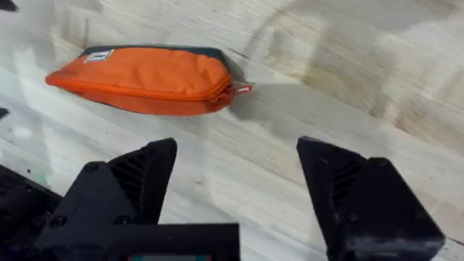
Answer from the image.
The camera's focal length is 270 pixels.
### What's the actual width across the bag? Tell me briefly.
3.3 inches wide.

### How long is the bag please? Tell me briefly.
I'd say 8.6 inches.

### In the actual world, the bag located at (167, 80) is how far from the small white label located at (98, 56)? Tell me briefly.
Approximately 4.5 inches.

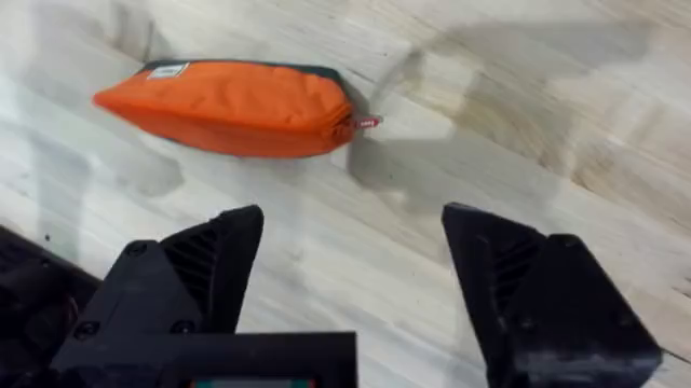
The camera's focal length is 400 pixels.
### What's the actual width across the orange fabric? Tell me briefly.
3.2 inches wide.

### How long is the orange fabric please? Tell me briefly.
I'd say 8.6 inches.

### In the actual world, the small white label located at (164, 71) is how far from the orange fabric located at (239, 108)? Tell me briefly.
Approximately 4.2 inches.

